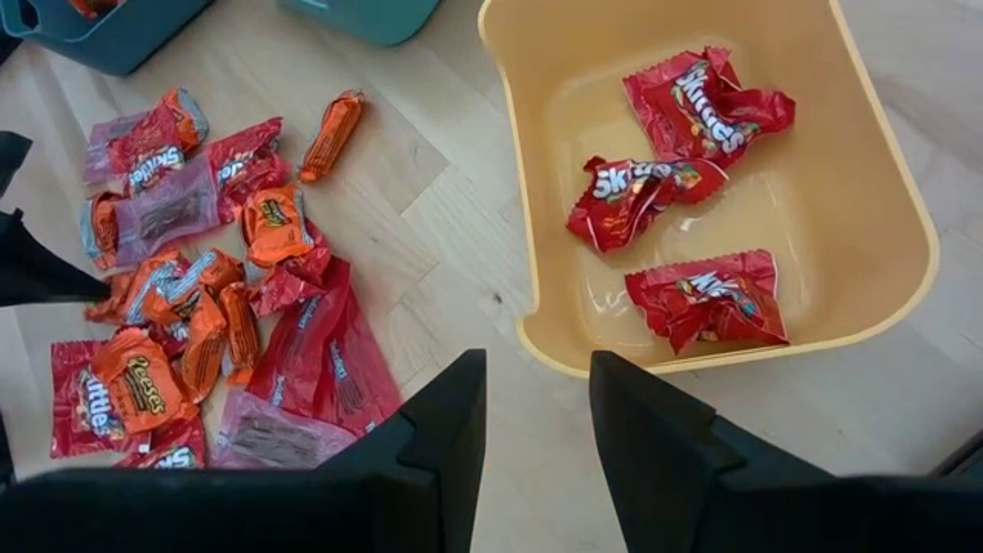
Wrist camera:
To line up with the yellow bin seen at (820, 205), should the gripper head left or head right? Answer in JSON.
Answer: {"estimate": "right"}
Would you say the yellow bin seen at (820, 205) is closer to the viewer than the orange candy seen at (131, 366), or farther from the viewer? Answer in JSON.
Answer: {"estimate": "closer"}
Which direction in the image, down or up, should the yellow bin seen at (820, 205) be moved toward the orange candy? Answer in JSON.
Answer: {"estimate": "down"}
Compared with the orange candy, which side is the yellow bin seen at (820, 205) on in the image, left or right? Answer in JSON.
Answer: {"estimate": "right"}
